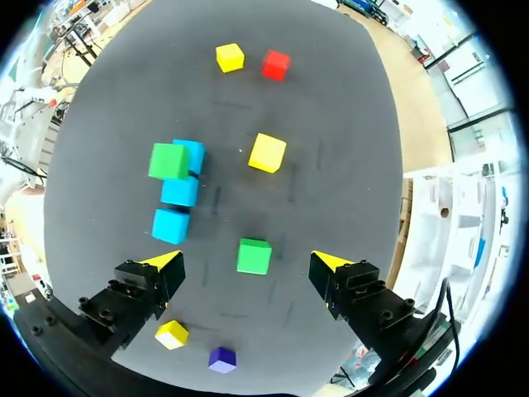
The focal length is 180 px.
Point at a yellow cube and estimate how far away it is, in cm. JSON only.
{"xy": [269, 149], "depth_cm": 17.4}
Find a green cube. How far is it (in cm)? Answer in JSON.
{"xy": [254, 251], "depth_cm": 16.5}
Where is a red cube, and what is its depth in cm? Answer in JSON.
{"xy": [276, 62], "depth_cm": 18.5}
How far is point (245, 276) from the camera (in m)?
0.192
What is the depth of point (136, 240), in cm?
18.1
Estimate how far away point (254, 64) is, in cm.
21.2
